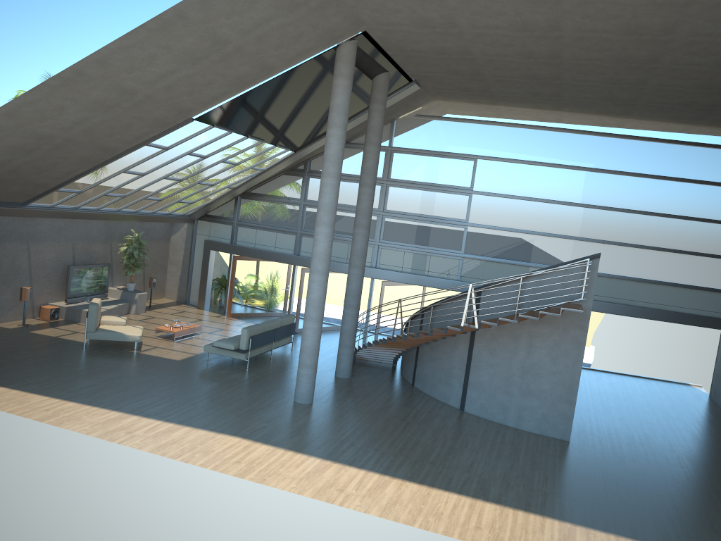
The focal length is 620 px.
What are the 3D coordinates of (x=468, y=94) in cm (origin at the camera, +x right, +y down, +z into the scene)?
(276, -448, 1592)

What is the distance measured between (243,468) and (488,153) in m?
11.5

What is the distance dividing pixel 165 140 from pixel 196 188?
437 centimetres

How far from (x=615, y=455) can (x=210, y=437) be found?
729 centimetres

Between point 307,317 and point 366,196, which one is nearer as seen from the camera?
point 307,317

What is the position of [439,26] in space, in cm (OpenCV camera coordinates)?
(135, -416, 1066)

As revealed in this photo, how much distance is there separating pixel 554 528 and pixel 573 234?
1017cm

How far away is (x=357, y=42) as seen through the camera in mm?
11633

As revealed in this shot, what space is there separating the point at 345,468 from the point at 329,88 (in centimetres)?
803

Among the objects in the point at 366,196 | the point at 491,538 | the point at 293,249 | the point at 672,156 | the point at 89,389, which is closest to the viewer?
the point at 491,538

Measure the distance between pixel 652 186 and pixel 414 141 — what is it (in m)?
6.46

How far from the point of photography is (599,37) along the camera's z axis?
400 inches

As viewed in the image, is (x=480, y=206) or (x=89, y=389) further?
(x=480, y=206)

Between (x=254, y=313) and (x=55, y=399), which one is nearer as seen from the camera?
(x=55, y=399)

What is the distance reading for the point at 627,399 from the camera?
15749 mm

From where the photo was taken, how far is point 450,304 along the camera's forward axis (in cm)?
1337

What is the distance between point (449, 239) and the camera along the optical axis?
57.5ft

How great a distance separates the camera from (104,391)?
11.4 m

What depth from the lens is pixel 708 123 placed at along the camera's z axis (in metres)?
15.7

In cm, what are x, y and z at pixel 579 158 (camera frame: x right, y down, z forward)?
(589, -301, 1676)

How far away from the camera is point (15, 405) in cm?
1016

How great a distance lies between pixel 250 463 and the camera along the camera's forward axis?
359 inches

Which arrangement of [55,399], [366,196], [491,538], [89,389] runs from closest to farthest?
[491,538] → [55,399] → [89,389] → [366,196]
